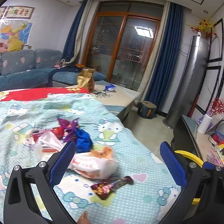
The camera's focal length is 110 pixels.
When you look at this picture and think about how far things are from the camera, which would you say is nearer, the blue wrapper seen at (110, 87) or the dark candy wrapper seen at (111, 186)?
dark candy wrapper
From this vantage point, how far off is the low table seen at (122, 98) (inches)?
46.0
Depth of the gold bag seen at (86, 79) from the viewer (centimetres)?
100.1
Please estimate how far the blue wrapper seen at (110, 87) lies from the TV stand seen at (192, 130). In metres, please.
1.074
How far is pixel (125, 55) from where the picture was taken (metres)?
2.238
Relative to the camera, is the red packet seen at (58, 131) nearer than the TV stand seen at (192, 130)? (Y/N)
Y
